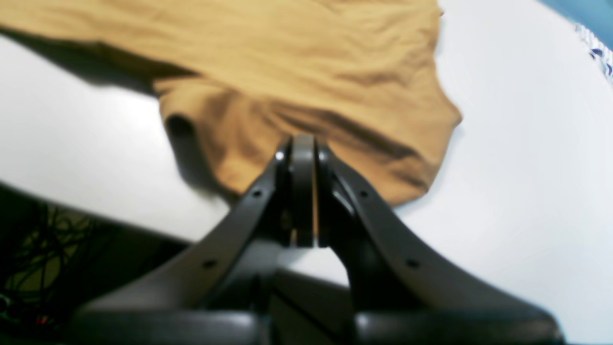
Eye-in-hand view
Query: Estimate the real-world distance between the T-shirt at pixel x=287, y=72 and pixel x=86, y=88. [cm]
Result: 15.4 centimeters
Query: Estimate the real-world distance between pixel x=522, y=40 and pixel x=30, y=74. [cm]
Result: 60.4 centimeters
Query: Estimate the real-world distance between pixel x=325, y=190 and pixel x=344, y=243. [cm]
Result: 1.9 centimeters
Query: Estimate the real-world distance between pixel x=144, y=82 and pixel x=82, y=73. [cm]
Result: 3.9 centimeters
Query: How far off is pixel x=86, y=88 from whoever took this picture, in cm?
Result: 18.0 centimeters
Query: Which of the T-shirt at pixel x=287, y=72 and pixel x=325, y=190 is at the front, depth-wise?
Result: Pixel x=325, y=190
